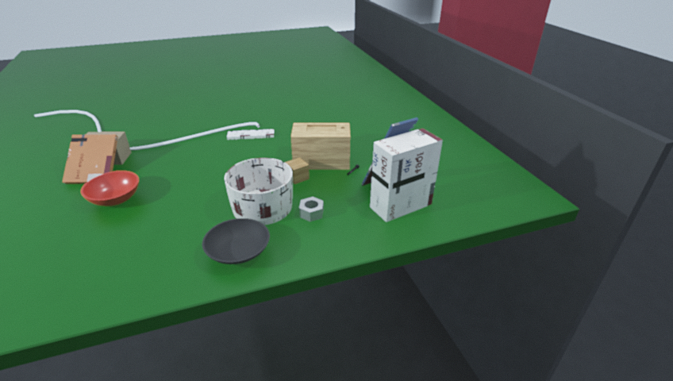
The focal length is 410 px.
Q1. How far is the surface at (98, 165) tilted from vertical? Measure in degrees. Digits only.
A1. 54

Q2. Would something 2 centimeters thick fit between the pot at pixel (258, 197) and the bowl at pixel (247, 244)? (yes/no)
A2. no

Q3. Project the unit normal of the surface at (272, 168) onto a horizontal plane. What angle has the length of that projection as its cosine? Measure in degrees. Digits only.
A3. 2

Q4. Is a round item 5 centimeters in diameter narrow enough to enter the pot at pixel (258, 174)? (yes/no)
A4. yes

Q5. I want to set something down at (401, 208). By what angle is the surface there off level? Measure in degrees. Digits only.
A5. 90

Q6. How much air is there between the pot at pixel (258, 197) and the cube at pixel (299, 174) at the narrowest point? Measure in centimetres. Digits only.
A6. 3

